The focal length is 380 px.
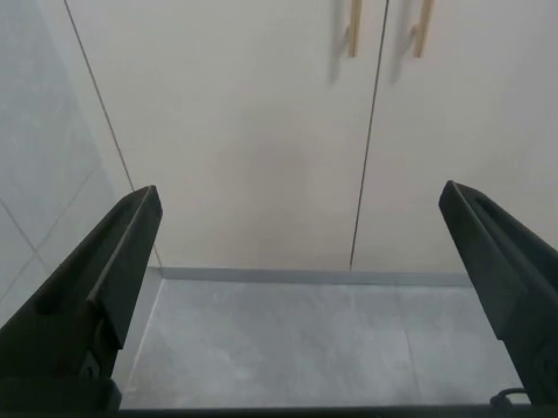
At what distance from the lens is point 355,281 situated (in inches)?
34.44

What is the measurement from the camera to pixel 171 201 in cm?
67.0

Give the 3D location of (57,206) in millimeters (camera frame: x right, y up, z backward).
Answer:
(-305, 4, -508)

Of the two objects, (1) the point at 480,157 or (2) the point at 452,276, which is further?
(2) the point at 452,276

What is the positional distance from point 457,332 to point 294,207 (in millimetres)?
455

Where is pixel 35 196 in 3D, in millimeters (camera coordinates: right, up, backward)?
(-309, 15, -467)

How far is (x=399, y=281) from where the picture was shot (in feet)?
2.841

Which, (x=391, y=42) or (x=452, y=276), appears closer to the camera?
(x=391, y=42)

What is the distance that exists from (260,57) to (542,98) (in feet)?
1.267

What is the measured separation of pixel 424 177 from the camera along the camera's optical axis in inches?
24.03

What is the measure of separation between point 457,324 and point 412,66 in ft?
1.879

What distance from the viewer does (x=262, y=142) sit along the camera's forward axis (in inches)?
22.92

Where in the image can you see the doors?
(252, 128)

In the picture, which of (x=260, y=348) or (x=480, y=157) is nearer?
(x=480, y=157)

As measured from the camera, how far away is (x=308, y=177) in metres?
0.622

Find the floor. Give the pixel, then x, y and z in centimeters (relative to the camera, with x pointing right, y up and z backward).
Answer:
(287, 348), at (1.8, -29.4, -77.6)

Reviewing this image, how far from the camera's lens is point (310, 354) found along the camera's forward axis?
76.4 centimetres

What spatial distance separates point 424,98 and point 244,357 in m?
0.590

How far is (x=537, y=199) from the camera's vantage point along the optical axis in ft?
2.043
